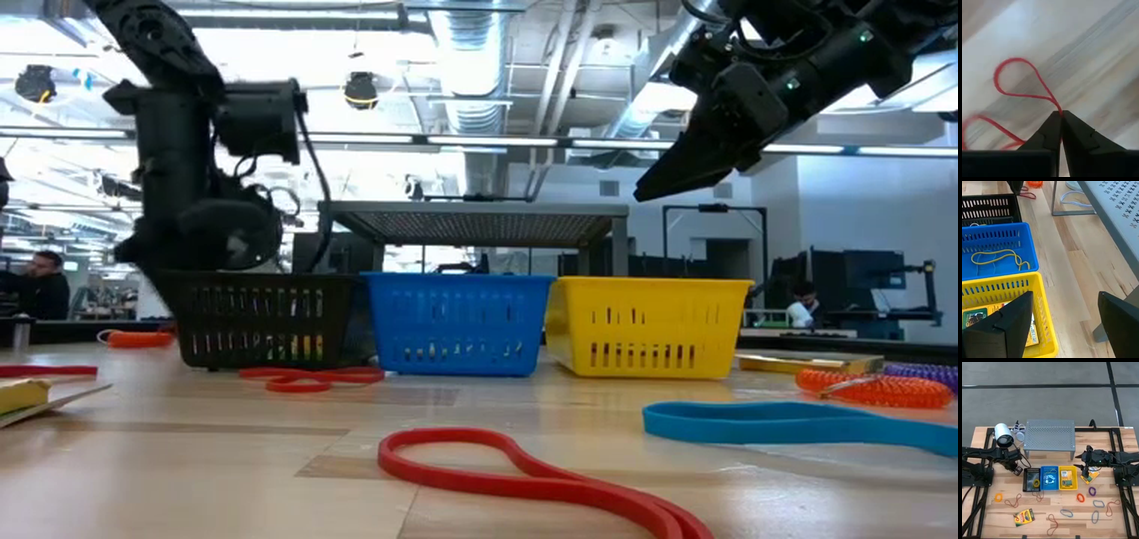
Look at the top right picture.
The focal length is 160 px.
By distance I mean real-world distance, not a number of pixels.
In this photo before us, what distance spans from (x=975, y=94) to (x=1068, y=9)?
88 millimetres

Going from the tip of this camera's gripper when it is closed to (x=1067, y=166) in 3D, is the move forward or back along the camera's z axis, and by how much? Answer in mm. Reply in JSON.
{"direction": "forward", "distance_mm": 25}

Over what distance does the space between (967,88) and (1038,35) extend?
6.3 centimetres

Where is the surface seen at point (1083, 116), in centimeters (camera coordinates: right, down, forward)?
(2.6, 2.2, 12.7)

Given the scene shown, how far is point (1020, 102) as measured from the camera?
0.388 feet

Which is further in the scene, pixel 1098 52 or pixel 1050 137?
pixel 1098 52

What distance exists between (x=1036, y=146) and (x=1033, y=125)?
64 mm

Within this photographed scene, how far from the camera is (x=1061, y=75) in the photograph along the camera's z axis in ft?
0.387

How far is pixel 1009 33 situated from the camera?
10.7 cm

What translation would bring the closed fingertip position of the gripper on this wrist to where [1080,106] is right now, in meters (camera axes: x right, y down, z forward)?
(0.015, -0.006, 0.015)

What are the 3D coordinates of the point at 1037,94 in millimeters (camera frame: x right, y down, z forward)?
(-10, 5, 119)

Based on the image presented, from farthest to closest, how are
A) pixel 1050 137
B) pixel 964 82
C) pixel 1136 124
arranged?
pixel 1136 124 → pixel 964 82 → pixel 1050 137

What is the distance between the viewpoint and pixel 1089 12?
11.1cm

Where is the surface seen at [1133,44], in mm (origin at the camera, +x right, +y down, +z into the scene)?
(62, -33, 120)

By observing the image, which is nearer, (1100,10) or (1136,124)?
(1100,10)

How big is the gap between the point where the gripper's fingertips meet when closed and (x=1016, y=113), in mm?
35

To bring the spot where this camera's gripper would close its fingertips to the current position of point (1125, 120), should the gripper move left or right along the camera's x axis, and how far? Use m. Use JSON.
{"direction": "right", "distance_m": 0.054}

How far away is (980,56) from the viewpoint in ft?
0.355

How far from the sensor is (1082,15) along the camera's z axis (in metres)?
0.111

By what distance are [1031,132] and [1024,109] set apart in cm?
1.9

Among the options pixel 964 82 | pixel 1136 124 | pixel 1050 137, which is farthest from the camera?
pixel 1136 124

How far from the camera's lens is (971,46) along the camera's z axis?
0.348 feet

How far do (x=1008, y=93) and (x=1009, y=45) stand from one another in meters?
0.034

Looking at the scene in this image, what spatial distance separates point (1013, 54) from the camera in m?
0.111

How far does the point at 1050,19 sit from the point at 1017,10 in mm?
23

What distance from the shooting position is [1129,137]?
0.136 meters

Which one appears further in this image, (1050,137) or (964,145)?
(964,145)
